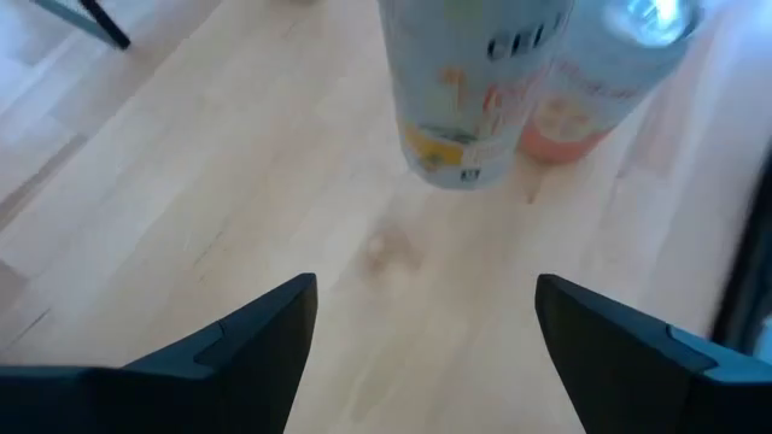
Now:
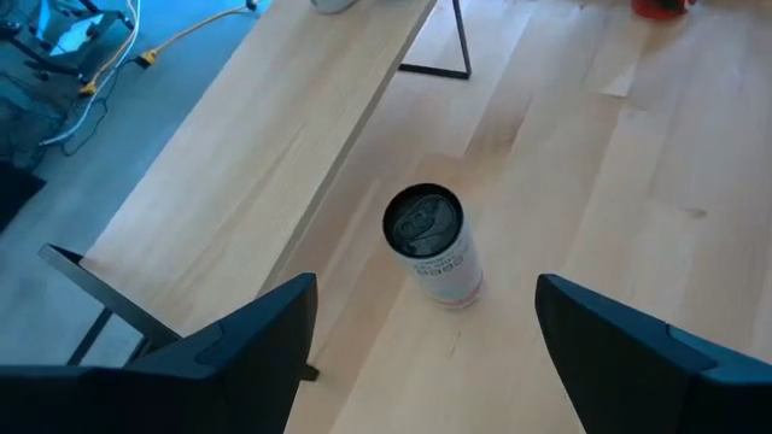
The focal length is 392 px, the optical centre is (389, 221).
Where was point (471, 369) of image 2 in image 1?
[301, 48]
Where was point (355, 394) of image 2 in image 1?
[171, 61]
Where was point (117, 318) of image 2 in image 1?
out of view
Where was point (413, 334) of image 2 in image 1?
[249, 16]
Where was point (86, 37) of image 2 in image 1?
out of view
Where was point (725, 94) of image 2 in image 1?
out of view
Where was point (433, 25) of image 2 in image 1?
out of view
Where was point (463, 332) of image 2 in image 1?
[302, 18]
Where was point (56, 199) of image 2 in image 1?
out of view
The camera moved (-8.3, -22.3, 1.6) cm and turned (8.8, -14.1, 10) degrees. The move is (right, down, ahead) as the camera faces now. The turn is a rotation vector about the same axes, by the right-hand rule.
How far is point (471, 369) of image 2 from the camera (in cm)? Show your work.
In image 1: (301, 48)
Lens distortion: small
Without the rotation = (301, 48) rotated by (-8.8, 14.1, -10) degrees = (379, 128)
Disparity in y = 128 - 369 = -241 px
Pixels from centre = 128 - 221 = -93 px
Depth = (focal length * move down - pixels from centre * move ahead) / disparity = (392 * (-22.3) - (-93) * 1.6) / (-241) = (-8741.6 - (-148.8)) / (-241) = -8592.8 / (-241) = 35.7 cm
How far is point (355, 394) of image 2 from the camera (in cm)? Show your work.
In image 1: (171, 61)
Lens distortion: small
Without the rotation = (171, 61) rotated by (-8.8, 14.1, -10) degrees = (274, 166)
Disparity in y = 166 - 394 = -228 px
Pixels from centre = 166 - 221 = -55 px
Depth = (focal length * move down - pixels from centre * move ahead) / disparity = (392 * (-22.3) - (-55) * 1.6) / (-228) = (-8741.6 - (-88)) / (-228) = -8653.6 / (-228) = 38.0 cm
